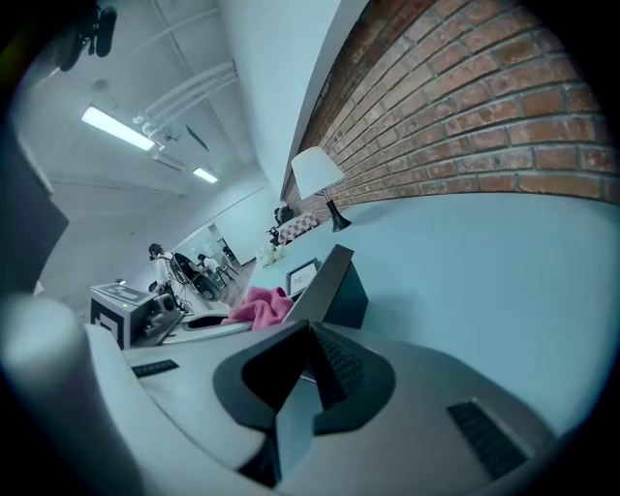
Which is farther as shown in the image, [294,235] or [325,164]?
[294,235]

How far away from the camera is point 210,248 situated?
4312 mm

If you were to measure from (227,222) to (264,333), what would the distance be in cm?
503.5

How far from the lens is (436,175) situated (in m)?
0.373

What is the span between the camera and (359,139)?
1.945 feet

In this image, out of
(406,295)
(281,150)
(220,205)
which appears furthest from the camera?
(220,205)

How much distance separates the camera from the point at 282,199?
4.082m

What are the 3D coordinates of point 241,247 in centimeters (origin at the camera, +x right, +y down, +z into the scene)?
(-222.6, 4.9, 455.4)

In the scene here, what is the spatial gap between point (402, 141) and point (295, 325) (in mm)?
647

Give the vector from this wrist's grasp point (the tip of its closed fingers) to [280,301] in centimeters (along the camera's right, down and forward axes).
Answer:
(-2.3, 0.6, 4.0)

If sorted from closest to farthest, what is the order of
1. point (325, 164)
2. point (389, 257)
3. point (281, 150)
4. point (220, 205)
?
point (389, 257) < point (325, 164) < point (281, 150) < point (220, 205)

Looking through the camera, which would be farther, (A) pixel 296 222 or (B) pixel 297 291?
(A) pixel 296 222

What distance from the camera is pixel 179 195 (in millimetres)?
3627

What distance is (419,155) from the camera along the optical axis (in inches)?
15.22

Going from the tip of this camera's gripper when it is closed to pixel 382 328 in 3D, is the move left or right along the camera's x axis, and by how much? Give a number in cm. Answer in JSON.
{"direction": "right", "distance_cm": 10.4}

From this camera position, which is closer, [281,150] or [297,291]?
[297,291]

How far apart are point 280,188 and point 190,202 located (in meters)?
3.442

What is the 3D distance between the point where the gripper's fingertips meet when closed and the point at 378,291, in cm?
17.7

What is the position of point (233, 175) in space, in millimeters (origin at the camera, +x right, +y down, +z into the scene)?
(-2382, -2227, 4060)

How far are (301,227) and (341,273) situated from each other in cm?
193.9

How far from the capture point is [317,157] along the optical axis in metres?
0.503

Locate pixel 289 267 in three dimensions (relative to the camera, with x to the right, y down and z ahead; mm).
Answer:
(-76, 82, 542)

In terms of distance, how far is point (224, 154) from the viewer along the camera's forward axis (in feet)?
9.979

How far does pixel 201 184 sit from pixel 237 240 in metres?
2.207

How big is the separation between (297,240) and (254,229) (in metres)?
4.085

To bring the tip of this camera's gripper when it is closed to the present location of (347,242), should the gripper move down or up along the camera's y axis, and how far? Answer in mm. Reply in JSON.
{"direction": "up", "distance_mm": 64}

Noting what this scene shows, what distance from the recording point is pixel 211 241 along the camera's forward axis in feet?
14.118
